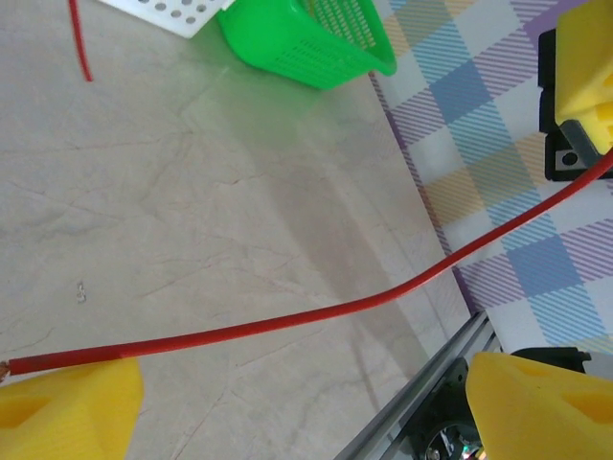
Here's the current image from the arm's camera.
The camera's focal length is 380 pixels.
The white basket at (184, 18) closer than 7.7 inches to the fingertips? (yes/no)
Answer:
no
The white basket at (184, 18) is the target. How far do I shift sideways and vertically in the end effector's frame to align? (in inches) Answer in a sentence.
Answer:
In the gripper frame, pointing the fingers straight at the white basket at (184, 18) calls for a shift of 3.9 inches to the left and 3.8 inches up.
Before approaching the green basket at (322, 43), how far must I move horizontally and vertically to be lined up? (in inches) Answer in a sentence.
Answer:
Translate 0.8 inches to the right and 3.0 inches up.
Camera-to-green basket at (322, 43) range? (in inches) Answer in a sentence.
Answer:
Its depth is about 14.6 inches.
